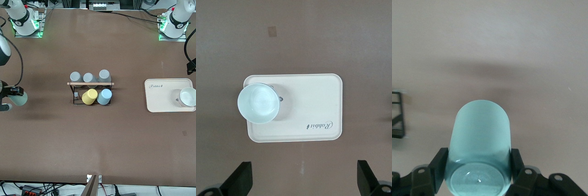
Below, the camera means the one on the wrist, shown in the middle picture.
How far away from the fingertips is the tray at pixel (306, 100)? The fingertips are 16.2 in from the tray at pixel (306, 100).
